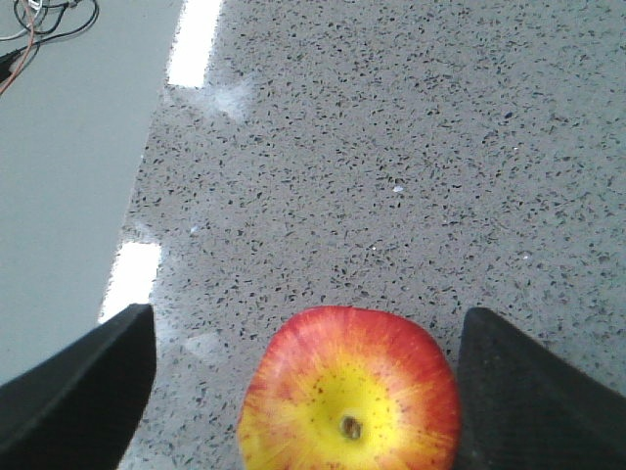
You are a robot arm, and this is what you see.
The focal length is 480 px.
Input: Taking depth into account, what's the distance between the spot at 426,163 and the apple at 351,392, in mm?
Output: 132 millimetres or so.
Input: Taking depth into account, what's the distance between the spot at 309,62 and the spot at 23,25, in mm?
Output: 1517 millimetres or so.
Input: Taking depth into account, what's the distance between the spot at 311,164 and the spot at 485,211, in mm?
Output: 86 millimetres or so.
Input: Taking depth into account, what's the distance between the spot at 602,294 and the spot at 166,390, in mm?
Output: 189 millimetres or so.
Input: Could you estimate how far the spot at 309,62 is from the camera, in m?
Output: Depth: 0.266 metres.
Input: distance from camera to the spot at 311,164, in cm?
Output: Roughly 24.1 centimetres from the viewpoint.
